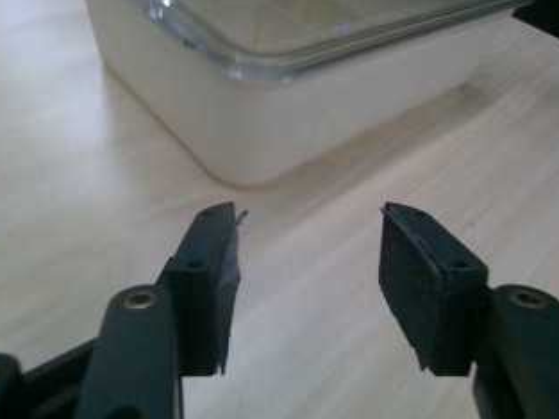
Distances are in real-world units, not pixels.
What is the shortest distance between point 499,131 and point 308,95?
0.21 m

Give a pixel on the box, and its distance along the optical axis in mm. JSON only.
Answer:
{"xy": [277, 93], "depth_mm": 174}

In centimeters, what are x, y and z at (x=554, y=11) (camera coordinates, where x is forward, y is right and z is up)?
(51.7, 36.4, 26.3)

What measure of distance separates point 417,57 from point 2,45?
0.970 ft

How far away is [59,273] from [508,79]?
1.372ft

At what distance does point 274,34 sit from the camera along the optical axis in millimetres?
296

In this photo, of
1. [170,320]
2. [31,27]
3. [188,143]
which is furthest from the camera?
[31,27]

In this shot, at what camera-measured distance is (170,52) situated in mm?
194

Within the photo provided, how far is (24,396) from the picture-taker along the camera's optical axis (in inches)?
2.19

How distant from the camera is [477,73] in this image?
1.249 ft

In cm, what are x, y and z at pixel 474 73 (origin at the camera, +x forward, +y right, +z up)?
(37.9, 19.0, 13.2)

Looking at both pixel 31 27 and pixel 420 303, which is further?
pixel 31 27

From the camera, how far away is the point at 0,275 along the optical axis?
6.73 inches

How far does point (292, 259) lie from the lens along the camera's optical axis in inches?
8.00

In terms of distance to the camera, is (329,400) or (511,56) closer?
(329,400)

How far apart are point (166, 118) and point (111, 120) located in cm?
4.0

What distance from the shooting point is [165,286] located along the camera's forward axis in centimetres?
7.2

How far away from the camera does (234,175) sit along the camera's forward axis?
21.6 cm
